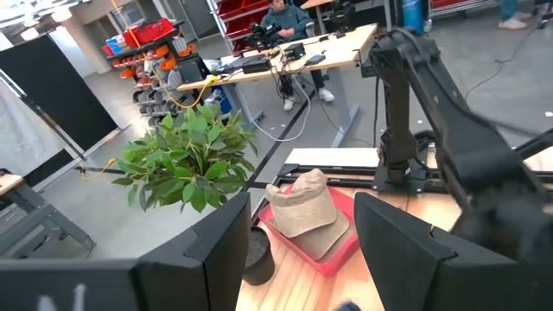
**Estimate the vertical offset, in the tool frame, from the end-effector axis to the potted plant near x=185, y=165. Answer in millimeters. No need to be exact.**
Down by 114 millimetres.

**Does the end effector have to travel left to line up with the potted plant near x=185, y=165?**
Yes.

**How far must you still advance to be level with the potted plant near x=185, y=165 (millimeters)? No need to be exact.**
335 millimetres.

